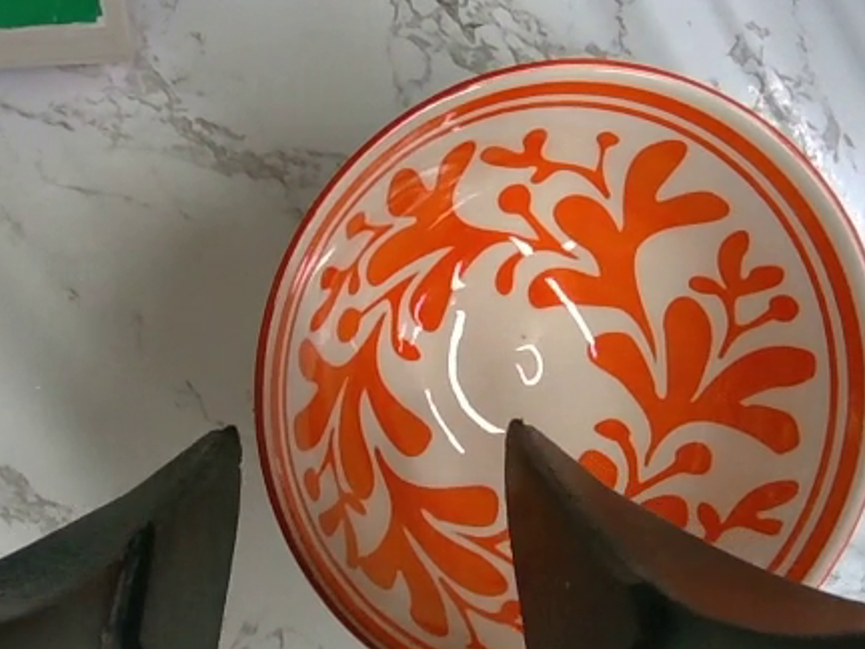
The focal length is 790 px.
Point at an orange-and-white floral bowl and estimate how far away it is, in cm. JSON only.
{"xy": [583, 249], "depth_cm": 17.4}
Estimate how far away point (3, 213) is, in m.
0.177
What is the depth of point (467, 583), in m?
0.161
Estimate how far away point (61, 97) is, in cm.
17.7
